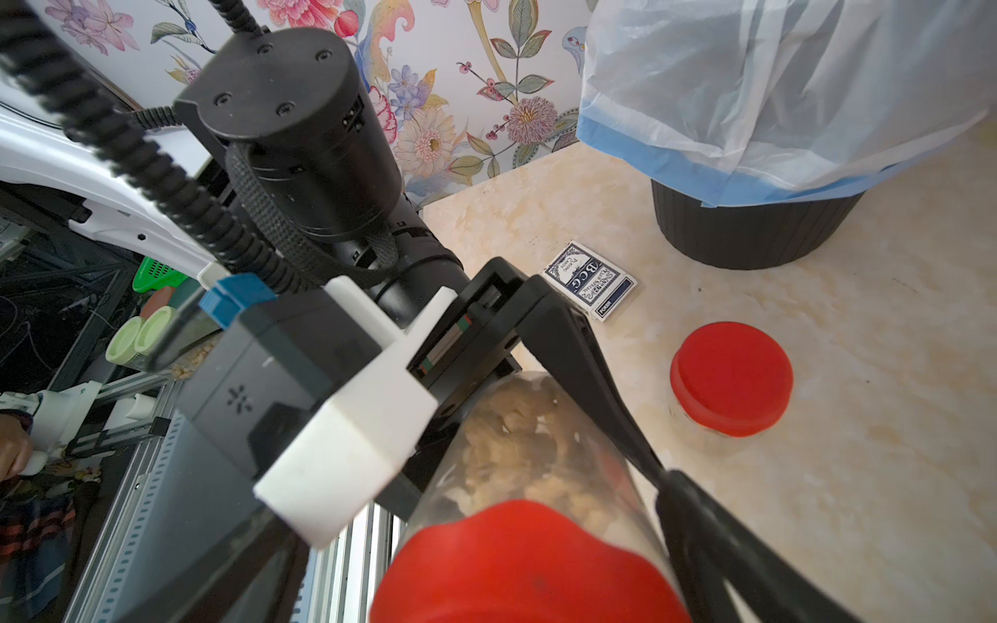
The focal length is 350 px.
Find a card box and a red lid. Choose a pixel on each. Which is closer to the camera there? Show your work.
Card box: at (591, 281), depth ≈ 43.8 cm
Red lid: at (529, 561), depth ≈ 6.0 cm
Depths: 6.0 < 43.8
Closer: red lid
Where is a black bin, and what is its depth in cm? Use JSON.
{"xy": [744, 232], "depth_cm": 33.4}
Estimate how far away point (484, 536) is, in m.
0.066
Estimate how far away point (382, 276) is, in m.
0.161
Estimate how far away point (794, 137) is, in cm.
22.5
